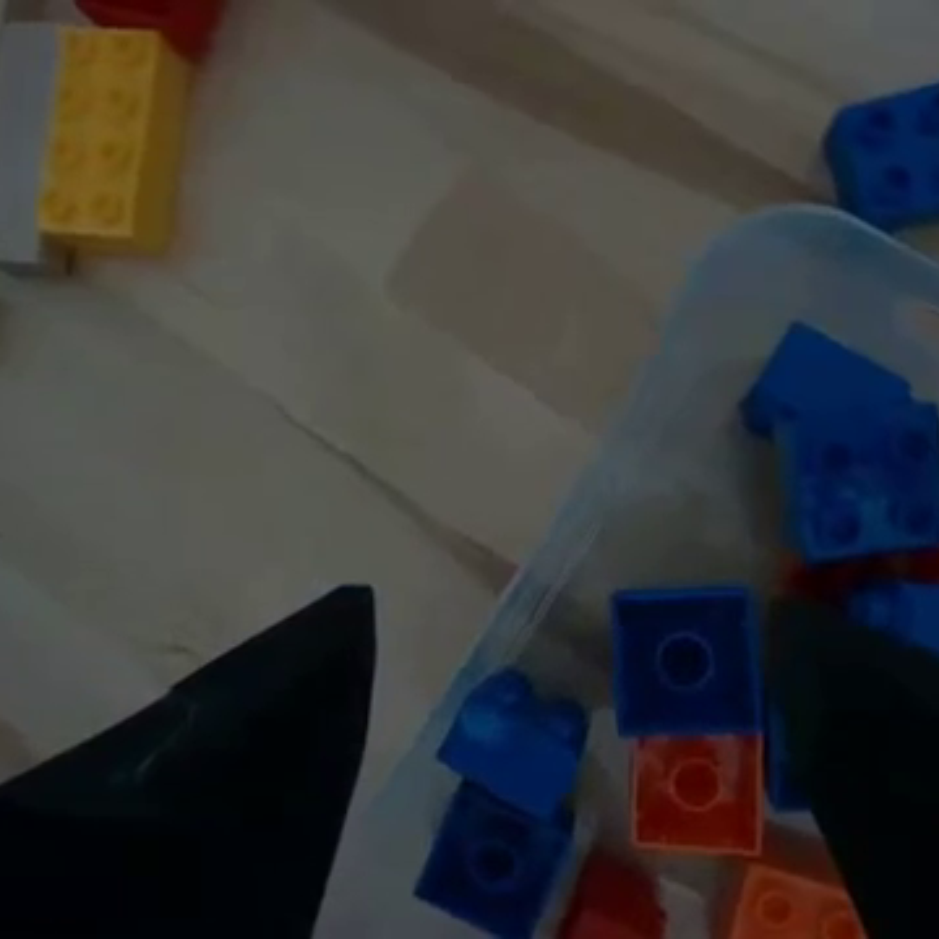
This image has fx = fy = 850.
From this vantage point, how far off is the larger blue block near x=512, y=747 in meters?
Answer: About 0.207 m
From this vantage point, how far off is the yellow brick in meters?
Answer: About 0.251 m
From this vantage point, how far off is the red block near x=189, y=37 in meters?
Answer: About 0.259 m
How far should the jaws open to grab the larger blue block near x=512, y=747 in meters?
Answer: About 0.031 m
Taking depth into account, what's the distance between the yellow brick near x=123, y=76 and the larger blue block near x=512, y=747 in meters?
Answer: About 0.223 m
